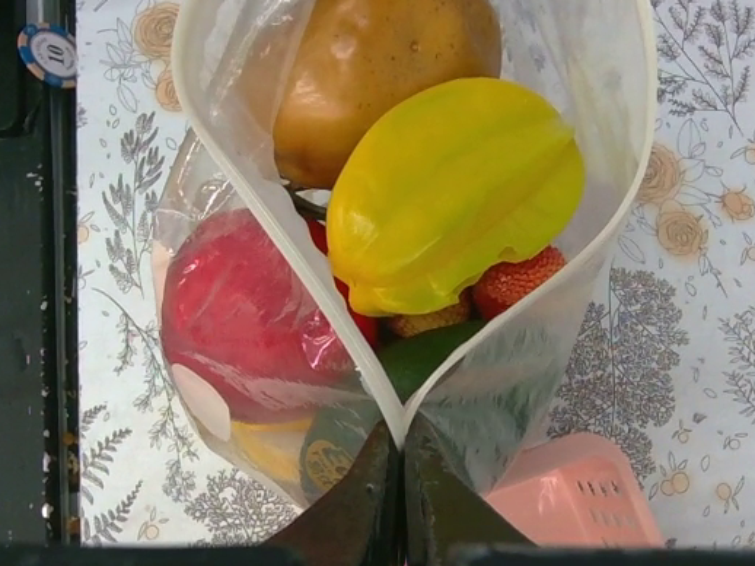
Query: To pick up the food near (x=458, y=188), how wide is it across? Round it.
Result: Somewhere near 5 cm.
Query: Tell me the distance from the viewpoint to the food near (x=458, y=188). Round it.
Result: About 17 cm.
